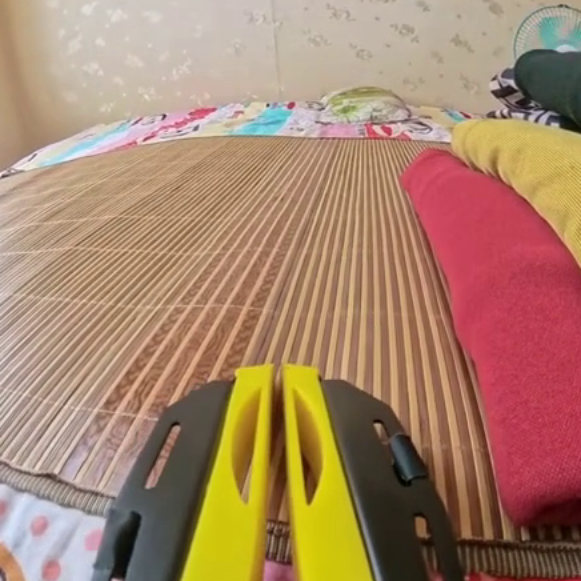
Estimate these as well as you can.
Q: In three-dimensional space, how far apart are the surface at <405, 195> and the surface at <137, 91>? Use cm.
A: 182.5 cm
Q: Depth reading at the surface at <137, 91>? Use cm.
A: 175.6 cm
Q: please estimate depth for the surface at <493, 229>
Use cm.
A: 20.5 cm
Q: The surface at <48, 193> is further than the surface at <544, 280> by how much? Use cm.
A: 52.4 cm
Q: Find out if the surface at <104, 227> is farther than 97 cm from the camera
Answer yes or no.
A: no
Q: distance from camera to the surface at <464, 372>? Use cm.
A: 19.1 cm
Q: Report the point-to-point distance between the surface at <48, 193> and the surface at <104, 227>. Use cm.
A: 37.0 cm
